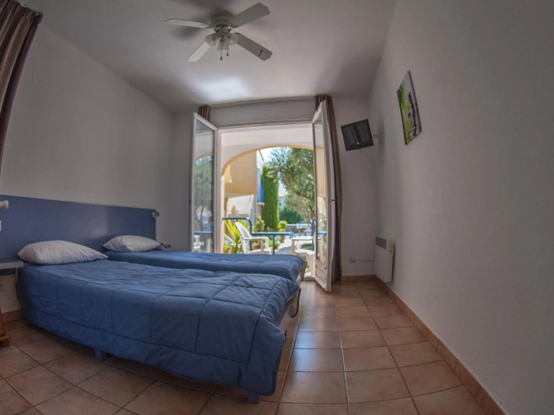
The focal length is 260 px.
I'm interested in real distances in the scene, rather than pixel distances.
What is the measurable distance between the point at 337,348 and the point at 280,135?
472cm

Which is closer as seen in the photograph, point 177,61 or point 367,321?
point 367,321

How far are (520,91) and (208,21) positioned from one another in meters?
2.52

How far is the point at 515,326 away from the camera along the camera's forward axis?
1.00m

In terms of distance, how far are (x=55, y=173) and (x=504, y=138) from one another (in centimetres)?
349

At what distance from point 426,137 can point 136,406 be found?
2403 mm

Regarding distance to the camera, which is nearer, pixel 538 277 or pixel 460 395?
pixel 538 277

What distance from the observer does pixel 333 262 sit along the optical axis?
331 cm

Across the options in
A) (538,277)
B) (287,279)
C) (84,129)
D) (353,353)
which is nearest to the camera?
(538,277)

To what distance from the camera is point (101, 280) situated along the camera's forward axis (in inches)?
70.3

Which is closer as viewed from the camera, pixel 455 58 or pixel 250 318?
pixel 250 318

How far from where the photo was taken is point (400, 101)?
2.36 meters

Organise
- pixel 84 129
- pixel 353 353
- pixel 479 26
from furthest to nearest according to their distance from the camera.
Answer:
pixel 84 129, pixel 353 353, pixel 479 26

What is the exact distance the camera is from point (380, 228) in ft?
11.2

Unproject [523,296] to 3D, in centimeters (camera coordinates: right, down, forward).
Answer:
(95, 34, 97)

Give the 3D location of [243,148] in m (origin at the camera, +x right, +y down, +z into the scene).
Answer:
(-0.84, -1.47, 6.36)

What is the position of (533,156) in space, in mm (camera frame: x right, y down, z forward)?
(937, -185, 918)

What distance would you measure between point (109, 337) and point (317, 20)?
2.97 m

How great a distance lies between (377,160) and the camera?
358 centimetres

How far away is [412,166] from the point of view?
87.2 inches

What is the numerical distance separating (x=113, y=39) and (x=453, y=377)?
397 centimetres

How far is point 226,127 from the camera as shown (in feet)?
13.8

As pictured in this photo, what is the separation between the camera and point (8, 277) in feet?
7.23
